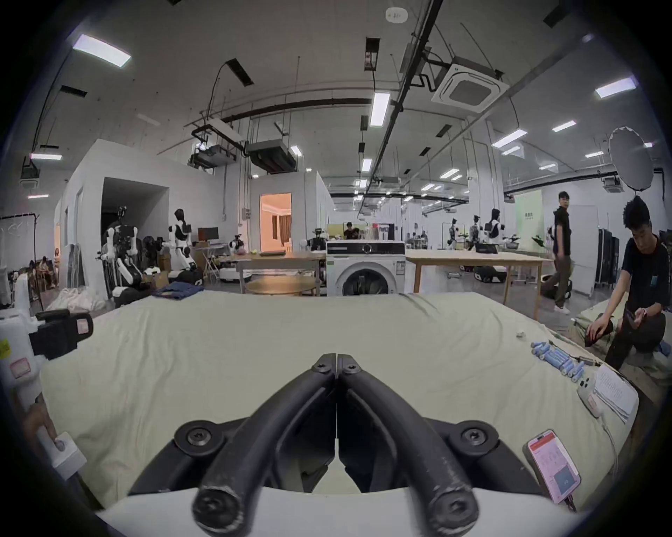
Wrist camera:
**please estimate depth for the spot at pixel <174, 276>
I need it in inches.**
114.1 inches

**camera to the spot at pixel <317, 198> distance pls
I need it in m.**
6.319 meters

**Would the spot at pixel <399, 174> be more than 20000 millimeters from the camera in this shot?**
no

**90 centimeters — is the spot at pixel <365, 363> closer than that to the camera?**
yes

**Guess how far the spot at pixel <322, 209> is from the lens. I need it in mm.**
7085 millimeters

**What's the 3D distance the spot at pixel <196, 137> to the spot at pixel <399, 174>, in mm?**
8070 millimeters

